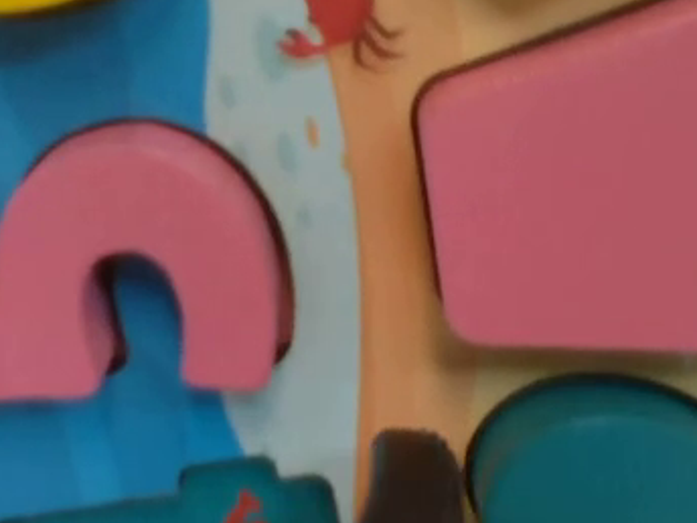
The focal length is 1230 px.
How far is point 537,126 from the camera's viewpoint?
10.8cm

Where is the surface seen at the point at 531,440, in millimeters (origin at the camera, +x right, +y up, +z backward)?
(17, -17, -117)

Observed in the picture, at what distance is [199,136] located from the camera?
0.114 meters

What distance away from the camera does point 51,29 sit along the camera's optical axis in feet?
0.365

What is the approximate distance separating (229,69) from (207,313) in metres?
0.022

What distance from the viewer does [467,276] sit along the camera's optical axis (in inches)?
4.40

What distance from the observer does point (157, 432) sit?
0.411ft

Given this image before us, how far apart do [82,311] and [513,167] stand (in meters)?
0.042

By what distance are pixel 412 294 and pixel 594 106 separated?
2.6cm

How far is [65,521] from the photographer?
0.432ft

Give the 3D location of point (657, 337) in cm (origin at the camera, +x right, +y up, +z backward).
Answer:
(2.8, -0.7, -11.3)

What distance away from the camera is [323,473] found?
126mm

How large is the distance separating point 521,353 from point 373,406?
0.016 metres

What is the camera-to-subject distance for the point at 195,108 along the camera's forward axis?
113 mm

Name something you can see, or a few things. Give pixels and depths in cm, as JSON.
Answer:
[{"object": "pink trapezoid", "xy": [621, 183], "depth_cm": 10.9}]
